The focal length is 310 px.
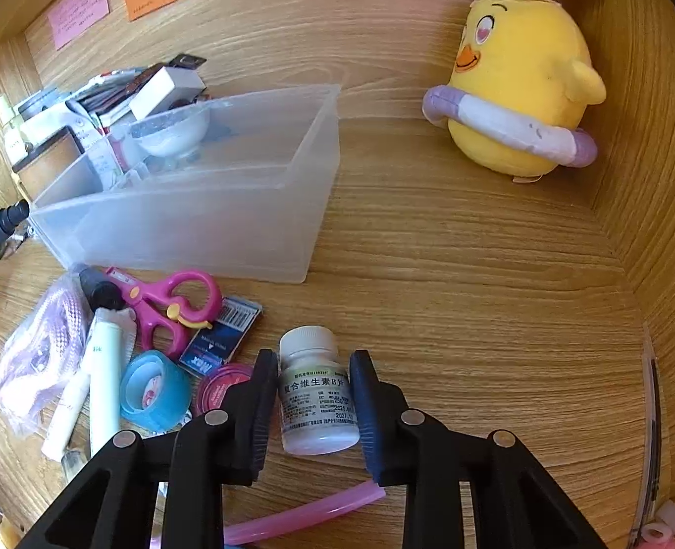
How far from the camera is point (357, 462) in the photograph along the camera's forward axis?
112 millimetres

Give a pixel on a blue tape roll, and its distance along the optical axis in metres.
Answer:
(153, 395), 0.119 metres

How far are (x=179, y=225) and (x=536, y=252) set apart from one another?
230 millimetres

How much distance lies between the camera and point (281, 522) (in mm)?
88

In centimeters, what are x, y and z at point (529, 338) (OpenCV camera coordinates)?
(10.7, 3.3, 14.2)

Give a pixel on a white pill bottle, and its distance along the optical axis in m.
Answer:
[317, 402], 0.094 m

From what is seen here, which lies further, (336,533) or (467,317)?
(467,317)

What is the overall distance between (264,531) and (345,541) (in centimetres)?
3.3

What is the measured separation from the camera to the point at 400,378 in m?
0.137

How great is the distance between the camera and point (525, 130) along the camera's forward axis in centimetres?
15.6

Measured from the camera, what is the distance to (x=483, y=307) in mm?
158

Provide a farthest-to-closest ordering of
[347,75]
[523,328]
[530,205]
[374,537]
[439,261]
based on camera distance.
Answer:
[347,75]
[530,205]
[439,261]
[523,328]
[374,537]

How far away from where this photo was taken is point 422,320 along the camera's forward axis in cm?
15.7

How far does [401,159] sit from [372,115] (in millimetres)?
115

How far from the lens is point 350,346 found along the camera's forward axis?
15.1 cm

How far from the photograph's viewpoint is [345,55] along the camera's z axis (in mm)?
288

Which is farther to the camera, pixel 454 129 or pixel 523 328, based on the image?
pixel 454 129

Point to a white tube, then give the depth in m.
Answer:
(104, 382), 0.103 m

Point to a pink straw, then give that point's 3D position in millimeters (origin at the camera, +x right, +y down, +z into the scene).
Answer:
(307, 511), at (-9, 91, 91)

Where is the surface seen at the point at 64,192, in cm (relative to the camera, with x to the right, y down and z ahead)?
(-25.7, -8.3, 19.6)

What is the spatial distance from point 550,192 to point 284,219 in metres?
0.248
